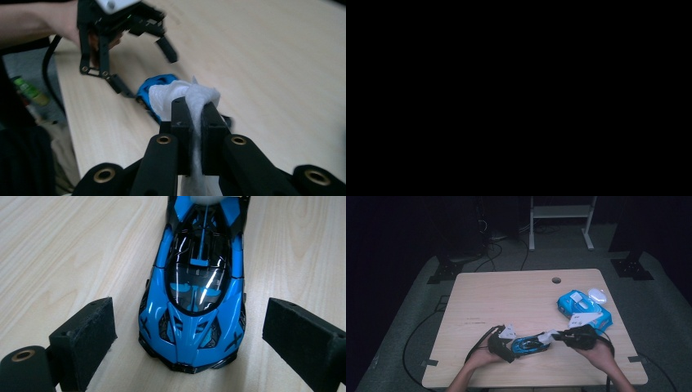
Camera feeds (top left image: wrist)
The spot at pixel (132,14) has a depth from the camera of 228 millimetres.
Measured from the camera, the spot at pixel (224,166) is 71 millimetres away.
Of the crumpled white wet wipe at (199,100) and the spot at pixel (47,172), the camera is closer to the crumpled white wet wipe at (199,100).
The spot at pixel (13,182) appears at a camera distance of 265 millimetres.
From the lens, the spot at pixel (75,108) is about 275 millimetres away.
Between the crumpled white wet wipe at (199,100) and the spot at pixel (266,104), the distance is 210 millimetres.
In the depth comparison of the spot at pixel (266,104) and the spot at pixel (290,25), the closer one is the spot at pixel (266,104).
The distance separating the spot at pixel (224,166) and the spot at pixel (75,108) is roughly 267 millimetres.
